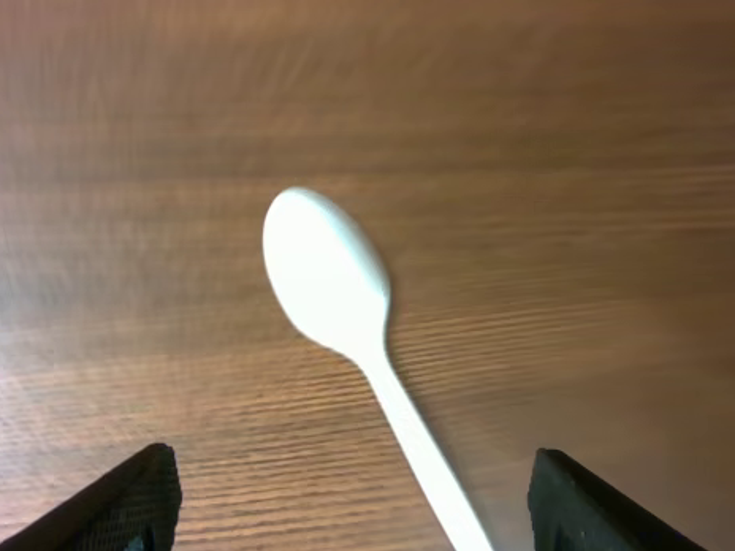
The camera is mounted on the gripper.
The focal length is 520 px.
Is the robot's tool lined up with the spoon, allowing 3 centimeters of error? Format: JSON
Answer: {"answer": true}
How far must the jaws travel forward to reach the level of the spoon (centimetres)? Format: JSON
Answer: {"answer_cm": 10.0}
